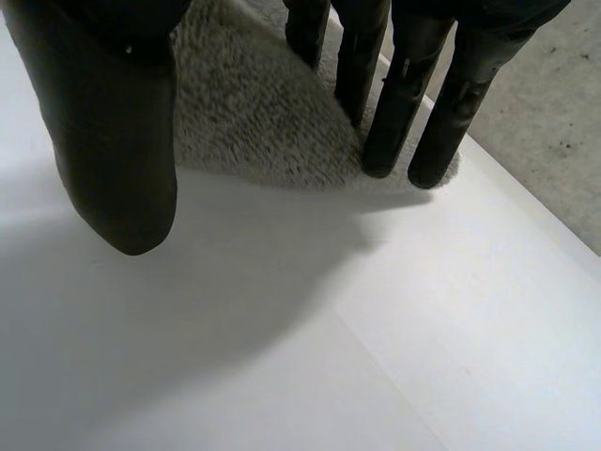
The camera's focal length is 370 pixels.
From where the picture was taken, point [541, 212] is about 0.501 metres away.
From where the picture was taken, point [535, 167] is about 0.549 metres away.
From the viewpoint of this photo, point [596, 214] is 0.518 metres away.
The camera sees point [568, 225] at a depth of 0.541 metres.
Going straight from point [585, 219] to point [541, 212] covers 0.085 metres.
